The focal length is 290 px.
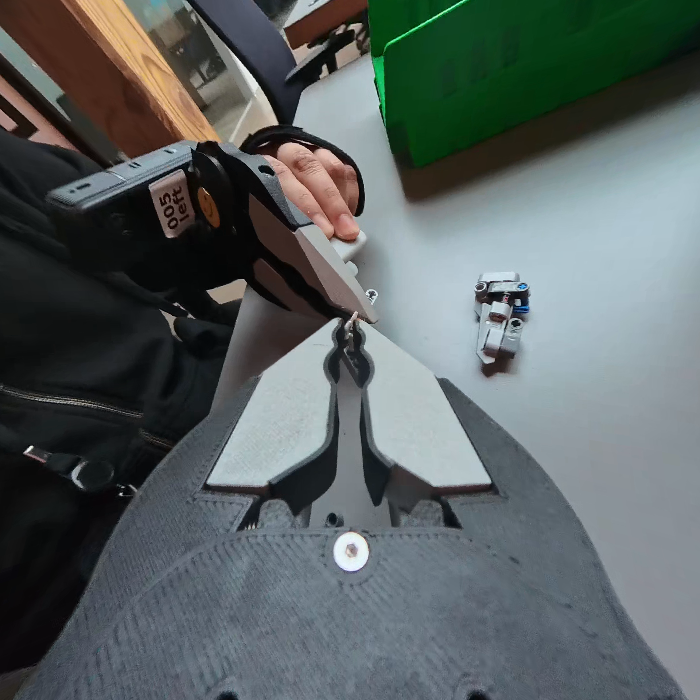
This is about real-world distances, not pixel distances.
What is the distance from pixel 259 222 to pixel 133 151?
0.899 metres

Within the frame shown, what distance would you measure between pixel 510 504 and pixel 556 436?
10.9 centimetres

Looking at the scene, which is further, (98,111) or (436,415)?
(98,111)

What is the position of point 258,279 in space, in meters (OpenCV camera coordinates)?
(-0.067, -0.052, 0.214)

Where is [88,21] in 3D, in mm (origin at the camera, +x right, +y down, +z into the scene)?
(-516, -648, 579)

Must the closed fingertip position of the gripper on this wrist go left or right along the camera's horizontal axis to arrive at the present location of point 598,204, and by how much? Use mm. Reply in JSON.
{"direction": "right", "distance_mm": 169}

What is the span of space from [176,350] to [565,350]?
0.359 metres

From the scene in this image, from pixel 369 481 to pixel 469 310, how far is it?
0.155 m

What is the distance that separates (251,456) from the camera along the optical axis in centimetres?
7.0

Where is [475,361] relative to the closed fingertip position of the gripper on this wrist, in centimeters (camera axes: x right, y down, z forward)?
(7.7, 2.1, 2.8)

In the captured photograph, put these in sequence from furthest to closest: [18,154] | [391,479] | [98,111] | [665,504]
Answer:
1. [98,111]
2. [18,154]
3. [665,504]
4. [391,479]

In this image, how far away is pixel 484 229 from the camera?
229mm

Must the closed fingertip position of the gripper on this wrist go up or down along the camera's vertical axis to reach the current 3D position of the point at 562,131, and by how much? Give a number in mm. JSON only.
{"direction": "up", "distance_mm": 170}

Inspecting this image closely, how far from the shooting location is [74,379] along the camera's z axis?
10.43 inches

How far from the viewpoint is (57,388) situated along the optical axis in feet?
0.833

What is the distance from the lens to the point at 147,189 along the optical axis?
0.175 meters

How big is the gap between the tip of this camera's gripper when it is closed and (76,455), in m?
0.269

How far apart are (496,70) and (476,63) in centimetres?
1.8

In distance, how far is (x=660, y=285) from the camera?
160 mm

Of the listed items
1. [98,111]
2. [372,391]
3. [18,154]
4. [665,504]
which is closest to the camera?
[372,391]

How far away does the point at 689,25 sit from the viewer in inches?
8.58

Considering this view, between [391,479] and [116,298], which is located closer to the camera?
[391,479]

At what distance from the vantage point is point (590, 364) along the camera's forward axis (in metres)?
0.154

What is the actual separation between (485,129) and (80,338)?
42.5 cm

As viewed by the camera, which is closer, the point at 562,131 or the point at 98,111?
the point at 562,131

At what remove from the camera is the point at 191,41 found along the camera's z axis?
10.560ft

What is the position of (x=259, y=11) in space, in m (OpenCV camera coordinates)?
(-0.332, -1.235, 1.071)
